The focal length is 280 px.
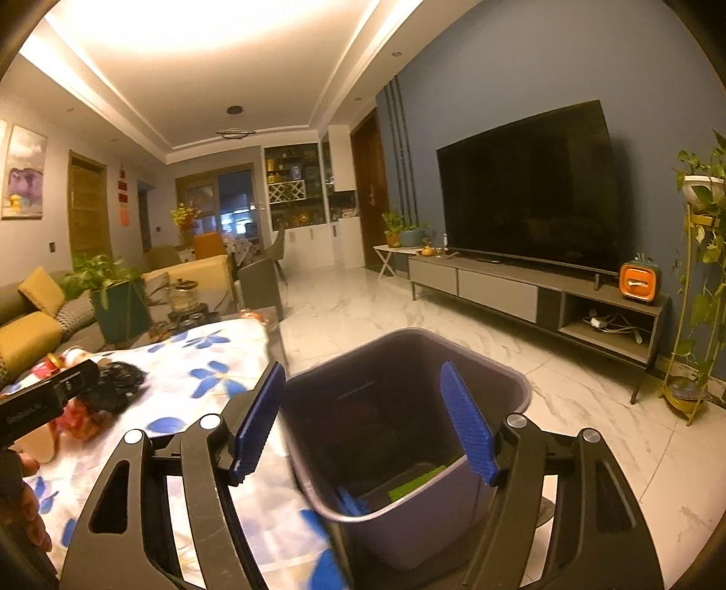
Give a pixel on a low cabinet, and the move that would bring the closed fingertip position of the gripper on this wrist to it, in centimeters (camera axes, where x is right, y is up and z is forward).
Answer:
(499, 285), offset (74.3, 10.0, 127.1)

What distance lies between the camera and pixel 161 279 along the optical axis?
5.841 feet

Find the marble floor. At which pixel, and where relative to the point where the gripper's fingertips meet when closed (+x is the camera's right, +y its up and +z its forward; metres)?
[590, 408], offset (0.869, -0.389, 0.615)

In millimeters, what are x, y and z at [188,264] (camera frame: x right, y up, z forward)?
(-1437, 273, 2000)

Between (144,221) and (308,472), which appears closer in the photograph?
(308,472)

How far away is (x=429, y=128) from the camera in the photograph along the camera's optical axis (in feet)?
7.215

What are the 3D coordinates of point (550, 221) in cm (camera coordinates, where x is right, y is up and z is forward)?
(100.4, 40.3, 121.5)

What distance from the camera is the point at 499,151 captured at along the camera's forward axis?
1.404 m

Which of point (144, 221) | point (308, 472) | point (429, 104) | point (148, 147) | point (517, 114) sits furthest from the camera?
point (144, 221)

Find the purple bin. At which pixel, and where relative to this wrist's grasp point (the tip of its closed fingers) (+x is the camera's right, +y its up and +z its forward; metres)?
[408, 513], offset (0.033, -0.125, 0.033)

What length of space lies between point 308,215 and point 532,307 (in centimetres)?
438.6

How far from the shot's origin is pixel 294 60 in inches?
83.98

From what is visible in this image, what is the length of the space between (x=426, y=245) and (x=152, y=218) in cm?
486.4

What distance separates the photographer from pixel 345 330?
6.591ft

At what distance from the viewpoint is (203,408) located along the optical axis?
0.247 metres

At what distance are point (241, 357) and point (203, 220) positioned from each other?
200.04 inches

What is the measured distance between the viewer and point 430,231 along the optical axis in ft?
8.696

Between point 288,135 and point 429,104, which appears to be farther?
point 288,135

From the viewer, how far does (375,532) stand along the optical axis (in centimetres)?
15.6

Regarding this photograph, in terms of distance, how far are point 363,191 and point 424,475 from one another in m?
4.276

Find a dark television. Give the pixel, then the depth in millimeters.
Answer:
(531,191), 1284 millimeters
